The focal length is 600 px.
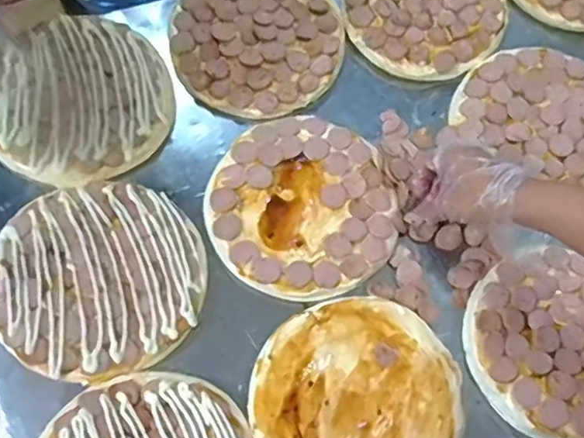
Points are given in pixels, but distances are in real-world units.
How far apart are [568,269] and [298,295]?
11.00 inches

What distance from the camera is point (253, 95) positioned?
26.83 inches

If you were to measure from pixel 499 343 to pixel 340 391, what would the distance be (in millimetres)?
164

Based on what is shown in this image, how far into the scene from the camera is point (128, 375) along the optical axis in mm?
559

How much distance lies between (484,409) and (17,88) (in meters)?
0.591

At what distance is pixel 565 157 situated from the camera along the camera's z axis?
0.660 m

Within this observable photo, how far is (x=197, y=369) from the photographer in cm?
58.2

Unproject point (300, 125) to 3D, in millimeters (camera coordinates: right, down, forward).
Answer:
(10, -102, 664)

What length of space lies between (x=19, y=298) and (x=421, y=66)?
1.628 feet

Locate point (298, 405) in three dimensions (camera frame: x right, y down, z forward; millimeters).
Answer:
(6, 173, 547)

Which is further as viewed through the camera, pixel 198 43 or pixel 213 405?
pixel 198 43

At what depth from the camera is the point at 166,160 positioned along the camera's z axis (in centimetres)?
67.1

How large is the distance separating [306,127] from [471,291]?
0.249 m

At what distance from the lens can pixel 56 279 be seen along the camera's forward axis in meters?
0.574

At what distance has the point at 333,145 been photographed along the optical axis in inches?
25.71

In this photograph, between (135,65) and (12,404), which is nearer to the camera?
(12,404)

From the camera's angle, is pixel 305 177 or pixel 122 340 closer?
pixel 122 340

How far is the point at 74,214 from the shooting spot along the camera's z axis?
60.4 cm

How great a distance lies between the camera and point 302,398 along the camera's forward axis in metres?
0.551

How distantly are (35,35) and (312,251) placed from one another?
39.6 cm

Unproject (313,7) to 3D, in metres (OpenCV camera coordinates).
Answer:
(0.026, -0.248, 0.717)
